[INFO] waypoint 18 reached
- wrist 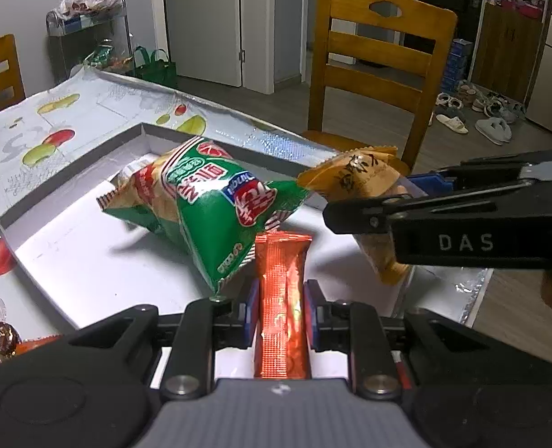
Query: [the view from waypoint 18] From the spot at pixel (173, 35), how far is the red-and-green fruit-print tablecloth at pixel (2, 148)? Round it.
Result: 260 centimeters.
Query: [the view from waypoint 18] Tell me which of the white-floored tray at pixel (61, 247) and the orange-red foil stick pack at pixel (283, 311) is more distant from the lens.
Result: The white-floored tray.
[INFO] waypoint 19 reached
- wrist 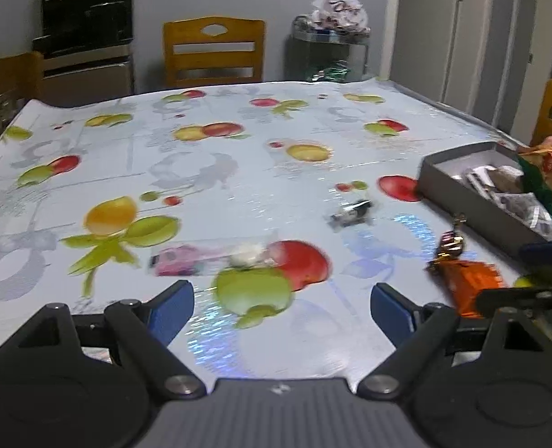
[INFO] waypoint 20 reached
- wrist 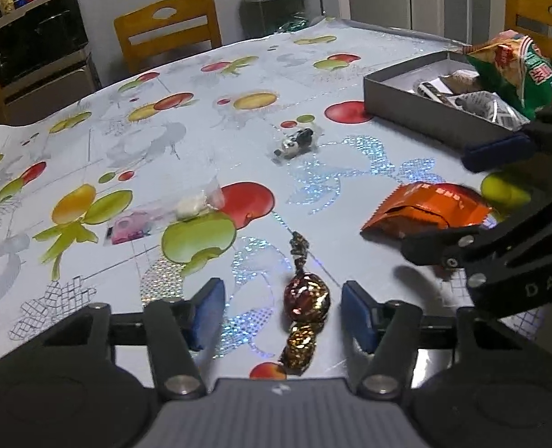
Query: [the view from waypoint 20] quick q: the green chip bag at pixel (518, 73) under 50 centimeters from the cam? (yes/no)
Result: Yes.
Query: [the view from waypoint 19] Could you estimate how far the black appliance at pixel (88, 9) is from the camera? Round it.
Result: 94 centimeters.
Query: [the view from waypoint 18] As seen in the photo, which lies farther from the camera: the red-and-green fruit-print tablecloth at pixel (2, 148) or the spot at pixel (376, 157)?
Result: The red-and-green fruit-print tablecloth at pixel (2, 148).
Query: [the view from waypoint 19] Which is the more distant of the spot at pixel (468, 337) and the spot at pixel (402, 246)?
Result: The spot at pixel (402, 246).
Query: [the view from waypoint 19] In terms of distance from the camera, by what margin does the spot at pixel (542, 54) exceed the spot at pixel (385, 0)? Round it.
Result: 70 centimeters.
